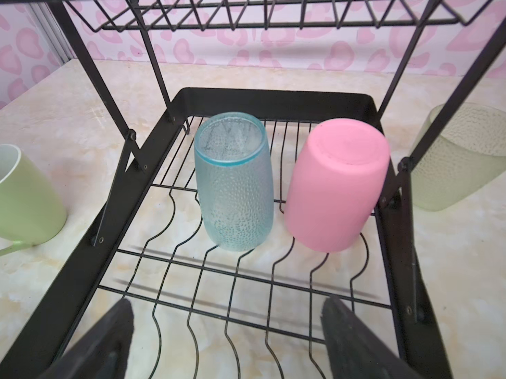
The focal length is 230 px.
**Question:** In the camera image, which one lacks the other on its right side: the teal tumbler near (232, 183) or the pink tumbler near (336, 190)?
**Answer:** the pink tumbler

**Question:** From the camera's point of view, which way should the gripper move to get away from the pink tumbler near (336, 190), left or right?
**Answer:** left

